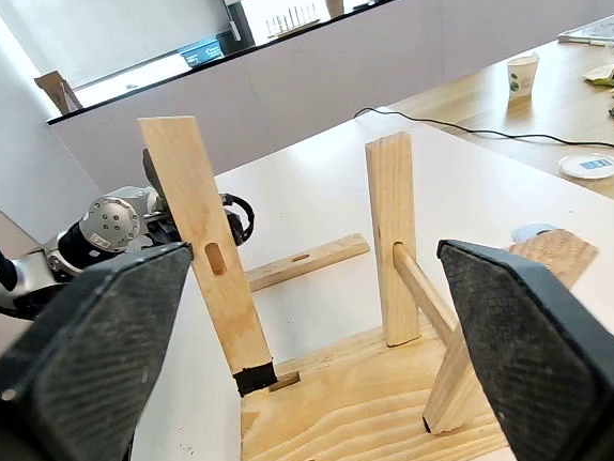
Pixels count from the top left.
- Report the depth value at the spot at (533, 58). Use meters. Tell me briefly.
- Maybe 0.839 m.
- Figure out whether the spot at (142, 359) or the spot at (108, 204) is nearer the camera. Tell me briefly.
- The spot at (142, 359), it seems.
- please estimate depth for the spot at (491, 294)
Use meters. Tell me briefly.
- 0.073 m from the camera.
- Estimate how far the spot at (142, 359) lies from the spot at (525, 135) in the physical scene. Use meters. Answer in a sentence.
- The distance is about 0.845 m.
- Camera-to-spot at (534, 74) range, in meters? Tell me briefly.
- 0.842 m from the camera.
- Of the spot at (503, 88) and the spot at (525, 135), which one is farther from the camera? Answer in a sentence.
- It's the spot at (503, 88).
